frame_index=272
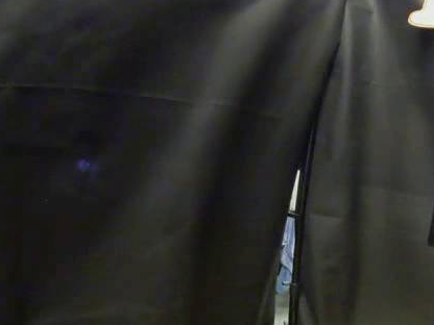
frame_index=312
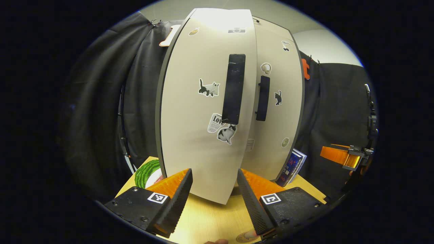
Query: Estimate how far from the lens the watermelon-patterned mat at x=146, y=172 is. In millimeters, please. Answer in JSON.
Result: {"estimate_mm": 356}
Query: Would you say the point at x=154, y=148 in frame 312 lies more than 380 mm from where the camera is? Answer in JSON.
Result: {"estimate": true}
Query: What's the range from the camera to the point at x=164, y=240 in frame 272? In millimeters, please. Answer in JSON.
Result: {"estimate_mm": 515}
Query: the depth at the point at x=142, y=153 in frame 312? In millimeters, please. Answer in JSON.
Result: {"estimate_mm": 611}
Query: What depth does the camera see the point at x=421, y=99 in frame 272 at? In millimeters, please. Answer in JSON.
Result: {"estimate_mm": 618}
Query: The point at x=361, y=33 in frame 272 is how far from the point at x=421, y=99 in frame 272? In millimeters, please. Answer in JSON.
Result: {"estimate_mm": 261}
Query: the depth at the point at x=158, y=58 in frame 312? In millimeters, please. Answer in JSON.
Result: {"estimate_mm": 527}
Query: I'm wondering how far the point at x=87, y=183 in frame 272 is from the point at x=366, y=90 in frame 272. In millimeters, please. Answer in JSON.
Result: {"estimate_mm": 599}
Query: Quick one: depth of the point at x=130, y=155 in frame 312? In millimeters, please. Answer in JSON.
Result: {"estimate_mm": 549}
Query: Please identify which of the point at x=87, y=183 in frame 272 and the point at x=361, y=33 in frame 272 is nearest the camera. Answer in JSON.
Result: {"estimate": "point at x=87, y=183 in frame 272"}
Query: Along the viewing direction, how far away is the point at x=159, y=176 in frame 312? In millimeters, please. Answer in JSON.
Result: {"estimate_mm": 392}
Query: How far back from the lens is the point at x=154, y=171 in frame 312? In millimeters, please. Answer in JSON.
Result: {"estimate_mm": 381}
